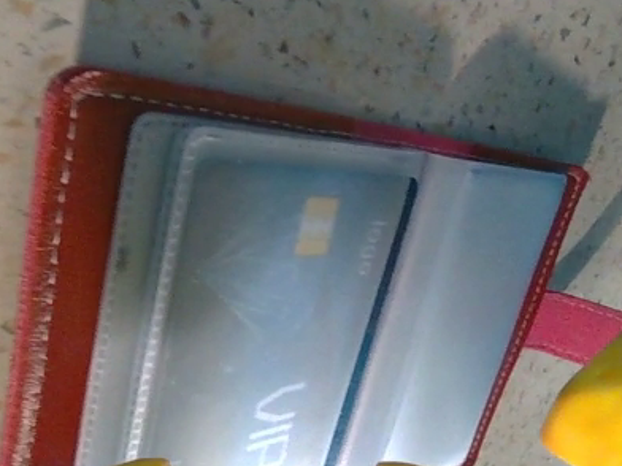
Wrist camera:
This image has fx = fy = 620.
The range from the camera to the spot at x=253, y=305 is 10.7 centimetres.
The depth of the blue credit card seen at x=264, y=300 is 10.9 centimetres.
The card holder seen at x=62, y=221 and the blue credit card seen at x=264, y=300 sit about 4.0 centimetres from each other.
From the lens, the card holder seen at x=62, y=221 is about 8.1 centimetres away.
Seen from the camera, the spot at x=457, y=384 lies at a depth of 17.4 centimetres.
